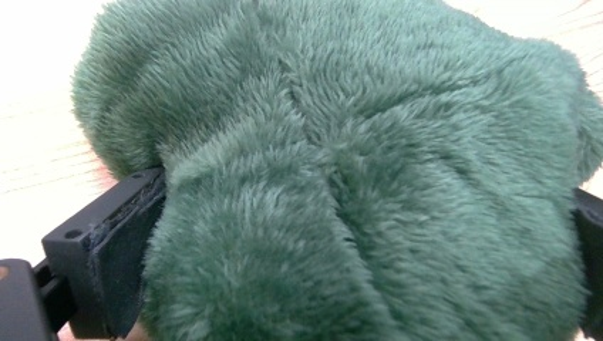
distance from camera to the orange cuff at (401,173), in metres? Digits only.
No orange cuff in view

Say which is more distant from the camera: the spot at pixel (104,34) or the spot at pixel (303,242).
spot at pixel (104,34)

i need the depth for the plush toy at (356,171)
[metres] Digits only.
0.054

